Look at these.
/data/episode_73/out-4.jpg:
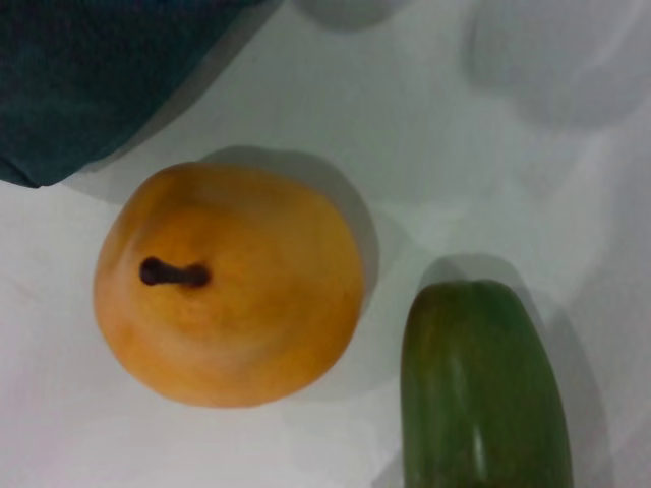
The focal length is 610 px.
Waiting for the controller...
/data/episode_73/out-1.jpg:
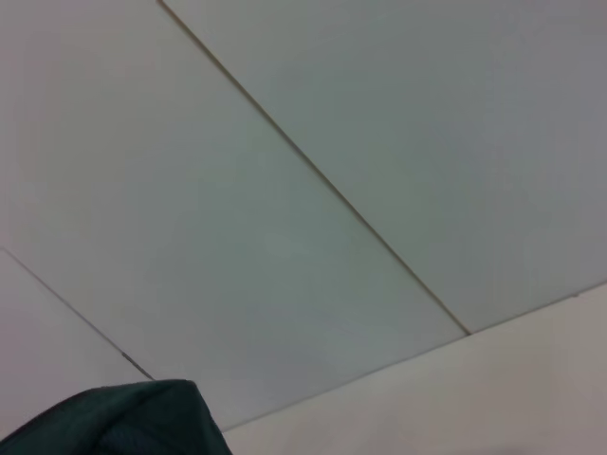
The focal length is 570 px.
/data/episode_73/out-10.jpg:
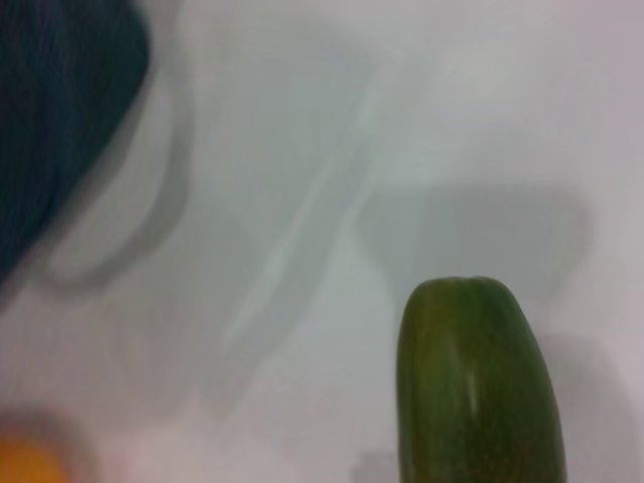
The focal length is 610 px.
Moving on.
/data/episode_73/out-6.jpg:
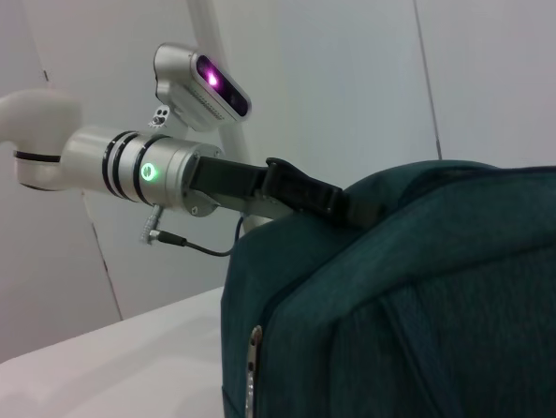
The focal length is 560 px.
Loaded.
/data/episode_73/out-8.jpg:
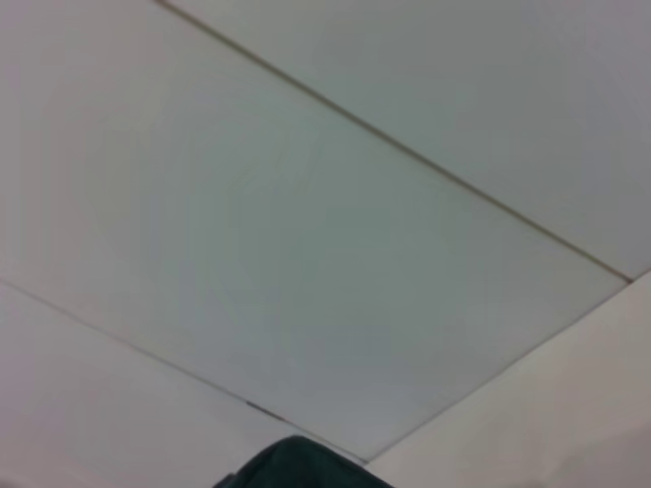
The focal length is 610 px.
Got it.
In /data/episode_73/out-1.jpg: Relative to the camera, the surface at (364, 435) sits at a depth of 18 in.
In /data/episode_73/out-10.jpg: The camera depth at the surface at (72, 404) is 11 in.
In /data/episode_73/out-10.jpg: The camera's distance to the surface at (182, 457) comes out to 11 in.
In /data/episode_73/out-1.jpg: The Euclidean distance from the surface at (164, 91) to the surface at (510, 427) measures 13 in.
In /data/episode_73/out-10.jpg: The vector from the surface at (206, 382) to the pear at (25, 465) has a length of 3 in.
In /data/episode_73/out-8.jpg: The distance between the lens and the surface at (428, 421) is 22 in.
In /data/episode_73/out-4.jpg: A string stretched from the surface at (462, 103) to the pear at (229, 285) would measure 5 in.
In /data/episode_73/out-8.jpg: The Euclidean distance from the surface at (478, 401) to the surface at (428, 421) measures 3 in.
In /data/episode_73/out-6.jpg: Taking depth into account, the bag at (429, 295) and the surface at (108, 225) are 53 in apart.
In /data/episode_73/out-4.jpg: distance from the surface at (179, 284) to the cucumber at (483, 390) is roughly 3 in
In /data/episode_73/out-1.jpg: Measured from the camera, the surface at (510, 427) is 14 in away.
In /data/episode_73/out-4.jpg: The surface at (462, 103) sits 8 in from the camera.
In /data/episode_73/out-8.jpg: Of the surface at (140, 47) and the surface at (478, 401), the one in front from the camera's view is the surface at (140, 47).
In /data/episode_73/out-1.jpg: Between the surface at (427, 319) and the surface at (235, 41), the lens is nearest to the surface at (235, 41).
